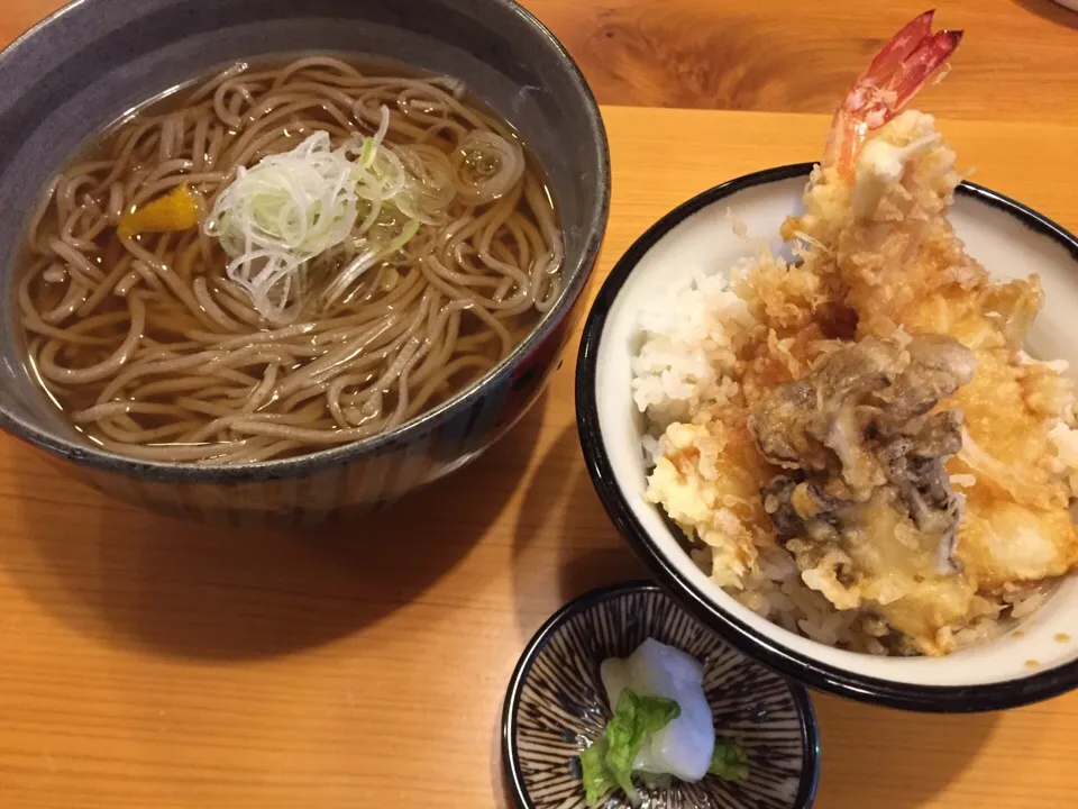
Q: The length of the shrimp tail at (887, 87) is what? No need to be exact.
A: 5 centimeters
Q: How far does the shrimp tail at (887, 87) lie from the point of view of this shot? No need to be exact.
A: 29 centimeters
